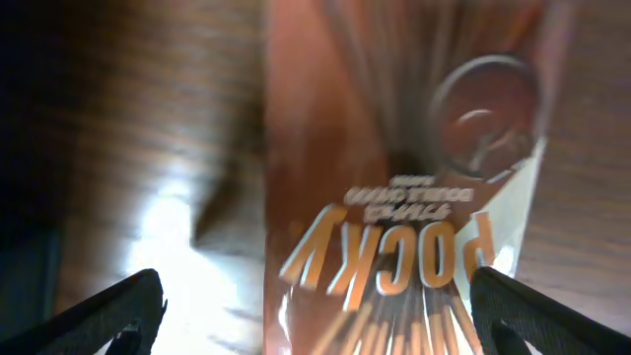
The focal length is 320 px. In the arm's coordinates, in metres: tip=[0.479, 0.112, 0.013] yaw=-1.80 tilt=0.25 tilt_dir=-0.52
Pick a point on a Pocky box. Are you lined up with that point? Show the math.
Pocky box: pixel (412, 82)
Going straight down, the gripper lands at: (308, 260)
Gap right in the image: about 0.033 m
Gap up in the image: about 0.062 m
Image right, in the arm's axes = (cos(yaw), sin(yaw)) = (cos(-1.80), sin(-1.80)) = (-0.227, -0.974)
Image up, in the arm's axes = (-sin(yaw), cos(yaw)) = (0.974, -0.227)
Move = gap right * image right + gap up * image up = 0.033 * (-0.227, -0.974) + 0.062 * (0.974, -0.227) = (0.053, -0.046) m
Goal = tip + move = (0.479, 0.112) + (0.053, -0.046) = (0.532, 0.066) m
Distance to move = sqrt(0.053^2 + (-0.046)^2) = 0.070 m
Lined up (within 0.02 m)? 0.070 >= 0.02, so no
